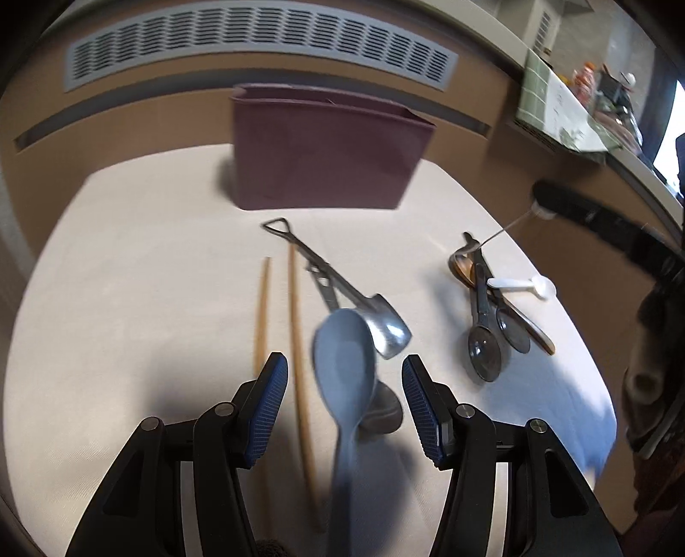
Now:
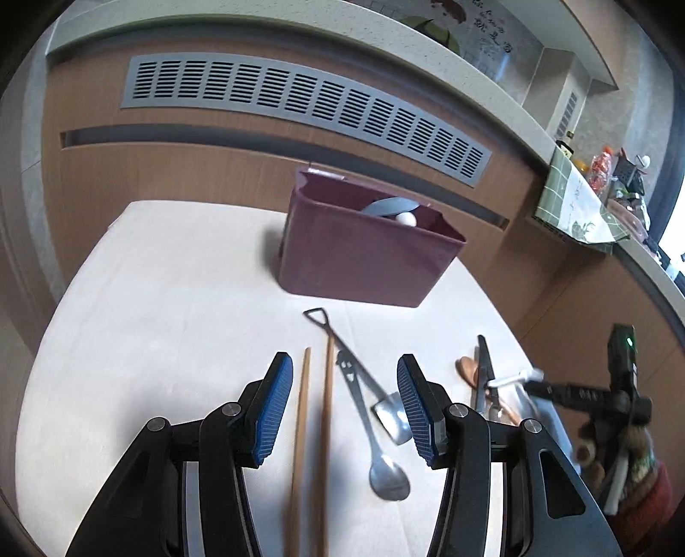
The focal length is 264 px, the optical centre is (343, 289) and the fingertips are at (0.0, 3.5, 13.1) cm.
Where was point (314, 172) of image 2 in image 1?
[257, 86]
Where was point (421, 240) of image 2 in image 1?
[382, 127]
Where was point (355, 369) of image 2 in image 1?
[327, 274]
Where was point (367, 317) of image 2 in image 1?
[336, 221]
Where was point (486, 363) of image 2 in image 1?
[481, 261]
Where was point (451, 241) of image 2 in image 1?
[416, 125]
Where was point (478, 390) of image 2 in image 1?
[477, 289]
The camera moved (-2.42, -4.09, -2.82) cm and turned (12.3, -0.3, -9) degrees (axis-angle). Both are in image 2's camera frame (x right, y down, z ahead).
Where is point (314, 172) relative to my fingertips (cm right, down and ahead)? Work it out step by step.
In image 1: (257, 86)
Lens distortion: too large to triangulate
Estimated depth ≈ 25.6 cm
Right of the camera ≈ -3.0 cm
Down from the camera ≈ -12.3 cm
Offset = (right, down, depth) - fingertips = (-3.0, -12.3, 25.6) - (0.0, 3.5, 13.1) = (-3.0, -15.8, 12.5) cm
Between the fingers? no
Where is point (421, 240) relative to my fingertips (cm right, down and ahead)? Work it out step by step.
In image 1: (382, 127)
Lens distortion: too large to triangulate
Estimated depth ≈ 24.5 cm
Right of the camera ≈ 7.6 cm
Down from the camera ≈ -4.7 cm
Offset = (right, down, depth) - fingertips = (7.6, -4.7, 24.5) - (0.0, 3.5, 13.1) = (7.6, -8.2, 11.4) cm
Between the fingers? no
